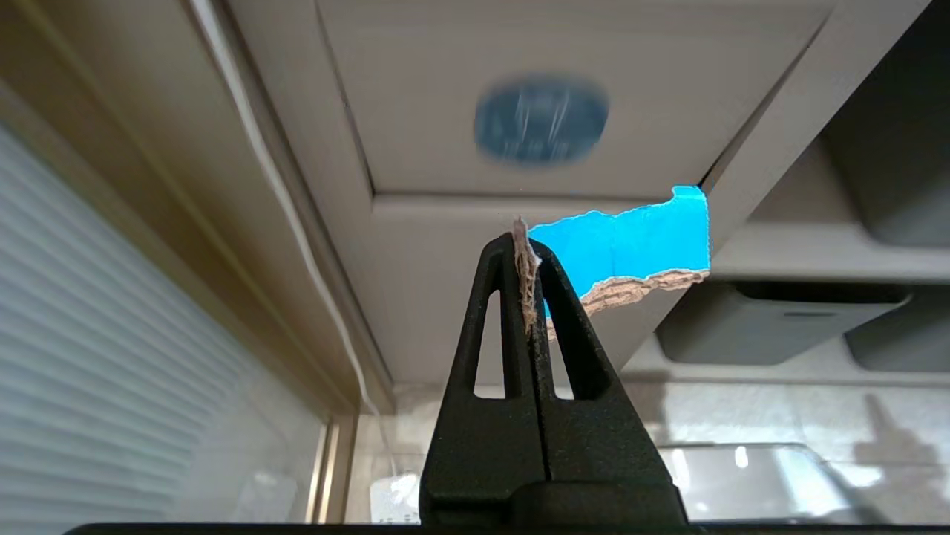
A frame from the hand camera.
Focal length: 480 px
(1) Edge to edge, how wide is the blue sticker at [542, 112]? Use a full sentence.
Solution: To grasp the blue sticker at [542, 112], the gripper must open about 0.099 metres.
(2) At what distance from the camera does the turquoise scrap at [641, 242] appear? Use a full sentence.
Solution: The turquoise scrap at [641, 242] appears at a camera distance of 0.135 metres.
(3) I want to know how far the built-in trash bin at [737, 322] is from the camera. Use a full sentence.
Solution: The built-in trash bin at [737, 322] is at a depth of 0.705 metres.
